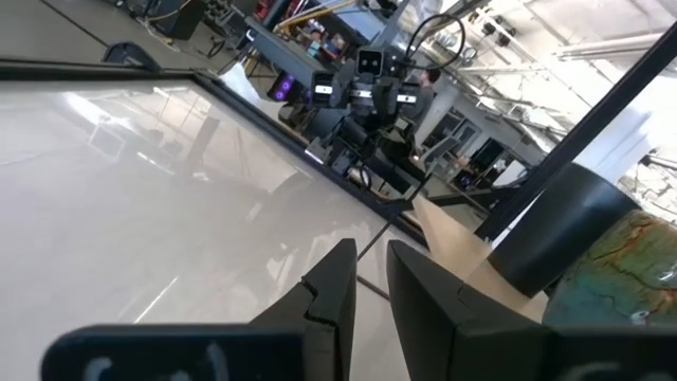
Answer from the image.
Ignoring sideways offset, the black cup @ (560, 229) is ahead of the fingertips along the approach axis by 21.1 centimeters.
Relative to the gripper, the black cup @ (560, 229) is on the right.
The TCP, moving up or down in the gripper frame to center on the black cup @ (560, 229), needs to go 9.3 centimeters down.
